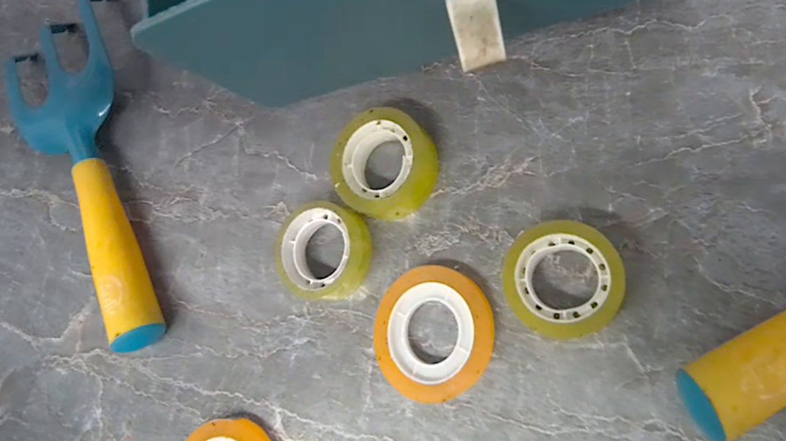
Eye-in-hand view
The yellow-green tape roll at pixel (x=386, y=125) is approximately 0.051 meters in width.
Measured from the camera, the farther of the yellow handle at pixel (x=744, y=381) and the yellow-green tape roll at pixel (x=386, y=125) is the yellow-green tape roll.
